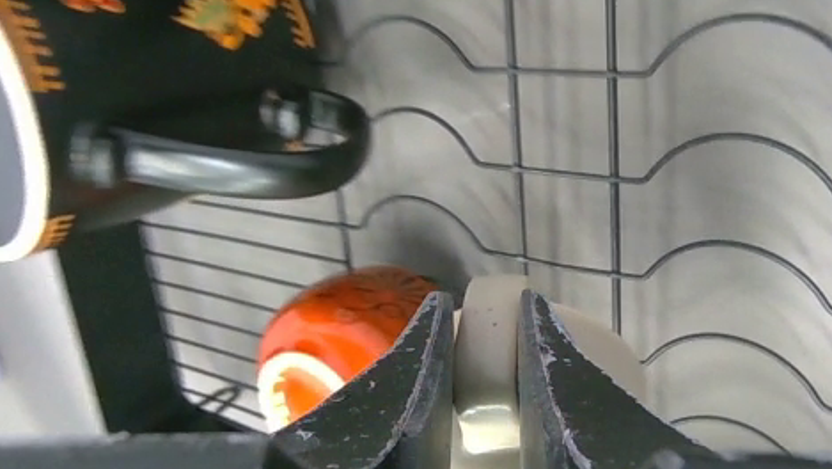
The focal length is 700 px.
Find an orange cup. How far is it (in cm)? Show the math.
Location: (348, 320)
Endpoints: (257, 389), (409, 272)
Apparent span = sqrt((409 - 257)^2 + (389 - 272)^2) = 192 px
Physical span ≈ 7.3 cm
Depth = focal length * physical span / apparent span = 700 * 7.3 / 192 = 26.6 cm
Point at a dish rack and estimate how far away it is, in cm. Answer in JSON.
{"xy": [726, 80], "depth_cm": 20.9}
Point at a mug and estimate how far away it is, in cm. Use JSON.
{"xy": [130, 71], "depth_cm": 20.9}
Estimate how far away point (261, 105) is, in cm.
25.2
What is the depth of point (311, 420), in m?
0.081
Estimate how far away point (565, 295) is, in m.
0.265
